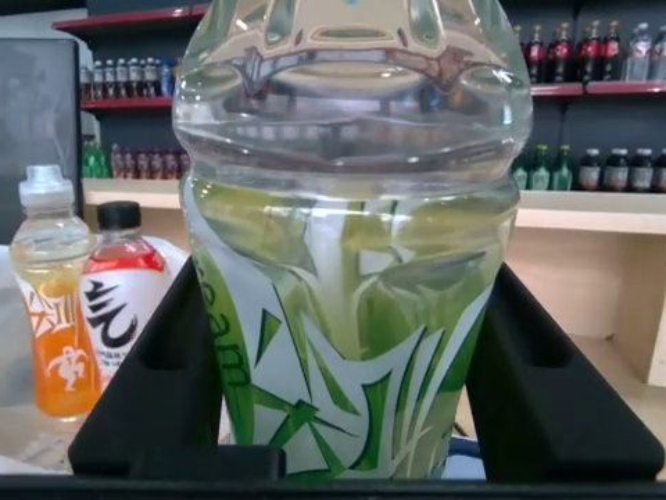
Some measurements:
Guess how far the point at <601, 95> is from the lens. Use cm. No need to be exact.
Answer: Approximately 175 centimetres.
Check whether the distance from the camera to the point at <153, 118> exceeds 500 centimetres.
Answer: No.
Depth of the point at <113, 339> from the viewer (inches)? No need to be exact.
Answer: Approximately 13 inches.
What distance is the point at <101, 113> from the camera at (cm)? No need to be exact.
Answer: Approximately 209 centimetres.
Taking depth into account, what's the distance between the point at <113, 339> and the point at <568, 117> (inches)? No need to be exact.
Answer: Approximately 79 inches.
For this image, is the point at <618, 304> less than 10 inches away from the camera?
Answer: No.
